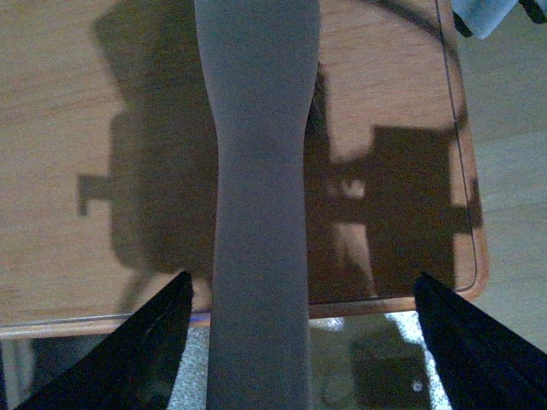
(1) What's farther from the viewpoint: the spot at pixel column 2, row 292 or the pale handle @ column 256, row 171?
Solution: the spot at pixel column 2, row 292
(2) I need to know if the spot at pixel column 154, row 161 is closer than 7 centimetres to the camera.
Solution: no
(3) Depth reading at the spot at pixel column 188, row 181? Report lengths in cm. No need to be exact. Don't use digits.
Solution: fifteen centimetres
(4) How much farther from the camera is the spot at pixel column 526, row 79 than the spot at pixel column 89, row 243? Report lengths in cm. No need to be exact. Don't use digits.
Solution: forty-one centimetres
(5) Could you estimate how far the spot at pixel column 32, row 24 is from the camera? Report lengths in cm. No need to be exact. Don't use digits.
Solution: seventeen centimetres
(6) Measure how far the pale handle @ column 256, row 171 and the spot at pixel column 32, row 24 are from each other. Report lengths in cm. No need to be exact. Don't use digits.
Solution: sixteen centimetres
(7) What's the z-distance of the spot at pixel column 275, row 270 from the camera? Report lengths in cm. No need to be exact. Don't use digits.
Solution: nine centimetres
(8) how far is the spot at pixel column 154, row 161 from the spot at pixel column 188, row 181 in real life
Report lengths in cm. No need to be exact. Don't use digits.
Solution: two centimetres
